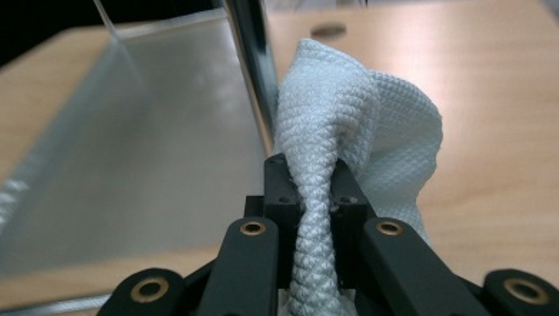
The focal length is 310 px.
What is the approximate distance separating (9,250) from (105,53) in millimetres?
372

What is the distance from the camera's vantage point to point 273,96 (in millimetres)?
118

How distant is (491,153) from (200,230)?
214 mm

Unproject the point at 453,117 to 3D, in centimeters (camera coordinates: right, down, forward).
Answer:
(14.4, -3.3, 25.6)

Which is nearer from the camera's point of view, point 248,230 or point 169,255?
point 248,230

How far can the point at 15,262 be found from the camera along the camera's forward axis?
222 mm

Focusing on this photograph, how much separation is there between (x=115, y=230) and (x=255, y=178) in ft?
0.36

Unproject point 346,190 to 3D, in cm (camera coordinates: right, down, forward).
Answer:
(1.8, 0.9, 8.3)

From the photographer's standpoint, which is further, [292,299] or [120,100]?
[120,100]

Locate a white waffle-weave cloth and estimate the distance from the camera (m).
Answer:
(346, 140), 0.106 m

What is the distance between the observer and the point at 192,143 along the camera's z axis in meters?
0.29

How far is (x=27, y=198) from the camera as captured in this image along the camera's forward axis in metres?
0.27

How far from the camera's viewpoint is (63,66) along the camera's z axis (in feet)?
1.62

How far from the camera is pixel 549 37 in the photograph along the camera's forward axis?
12.61 inches

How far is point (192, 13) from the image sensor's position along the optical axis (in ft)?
4.92

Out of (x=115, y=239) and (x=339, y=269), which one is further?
(x=115, y=239)

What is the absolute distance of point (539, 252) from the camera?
0.17 meters

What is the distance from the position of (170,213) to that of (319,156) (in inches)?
6.85
